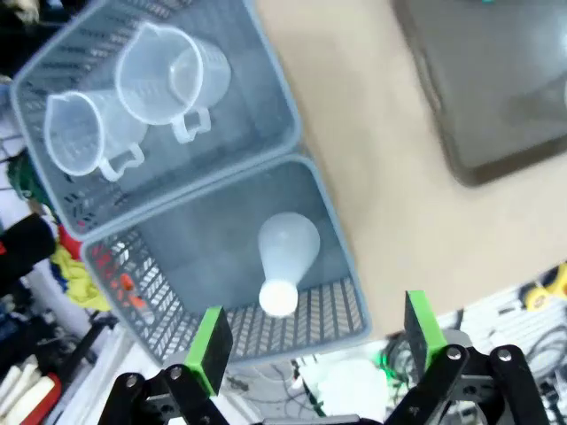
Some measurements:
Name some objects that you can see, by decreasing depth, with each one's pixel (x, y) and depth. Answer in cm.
1. yellow cloth: [81, 290]; 135.0 cm
2. yellow black tool: [537, 297]; 55.5 cm
3. gray plastic basket: [159, 273]; 47.6 cm
4. gray plastic basket: [257, 121]; 38.6 cm
5. clear plastic measuring cup: [165, 74]; 36.2 cm
6. clear plastic measuring cup: [82, 131]; 34.6 cm

